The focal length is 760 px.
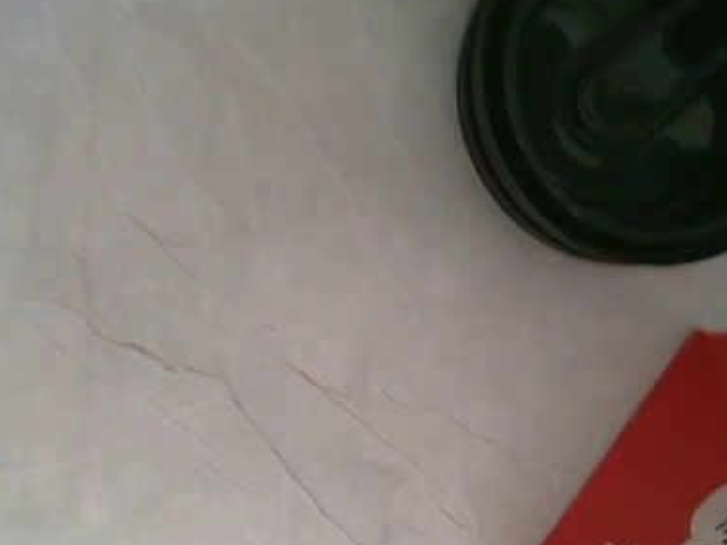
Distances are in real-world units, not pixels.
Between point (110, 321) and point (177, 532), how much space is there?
55mm

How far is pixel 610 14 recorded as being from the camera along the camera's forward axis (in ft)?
0.644

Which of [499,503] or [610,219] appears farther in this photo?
[499,503]

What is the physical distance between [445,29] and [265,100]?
0.053 m

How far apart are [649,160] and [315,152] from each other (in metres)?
0.087

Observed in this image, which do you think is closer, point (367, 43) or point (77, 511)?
point (77, 511)

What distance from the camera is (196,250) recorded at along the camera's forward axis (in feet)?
0.603

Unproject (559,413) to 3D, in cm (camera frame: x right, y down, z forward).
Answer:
(5.4, 3.9, 21.3)

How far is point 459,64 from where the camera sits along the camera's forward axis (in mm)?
191

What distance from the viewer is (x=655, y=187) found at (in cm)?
20.4

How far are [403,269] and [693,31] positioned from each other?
0.094 m

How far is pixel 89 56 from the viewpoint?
0.177m

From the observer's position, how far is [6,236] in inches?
6.72

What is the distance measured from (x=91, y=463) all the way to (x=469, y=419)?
0.324 feet

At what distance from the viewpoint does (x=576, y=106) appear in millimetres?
196

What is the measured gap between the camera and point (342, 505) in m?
0.194

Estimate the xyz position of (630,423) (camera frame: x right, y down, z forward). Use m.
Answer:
(0.076, 0.043, 0.219)

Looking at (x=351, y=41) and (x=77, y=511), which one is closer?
(x=77, y=511)

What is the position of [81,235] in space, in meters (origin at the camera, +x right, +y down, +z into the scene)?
(-0.067, -0.009, 0.176)

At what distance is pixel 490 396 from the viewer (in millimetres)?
207

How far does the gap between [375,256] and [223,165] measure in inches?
1.77
